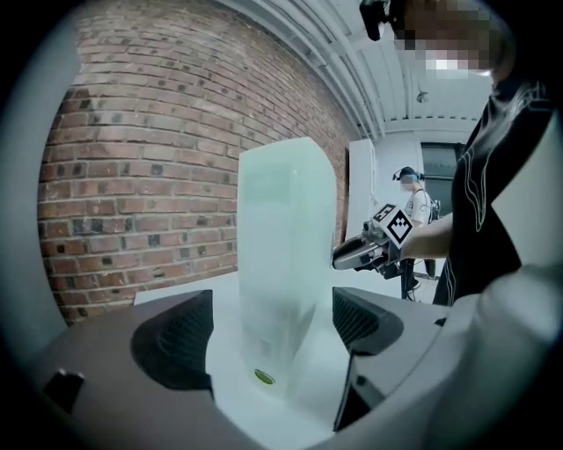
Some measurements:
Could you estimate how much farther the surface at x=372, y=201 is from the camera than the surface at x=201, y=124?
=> The surface at x=372, y=201 sits 100.4cm further back.
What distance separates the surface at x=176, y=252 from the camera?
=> Looks like 40.9cm.
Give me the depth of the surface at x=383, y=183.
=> Approximately 202.8cm.
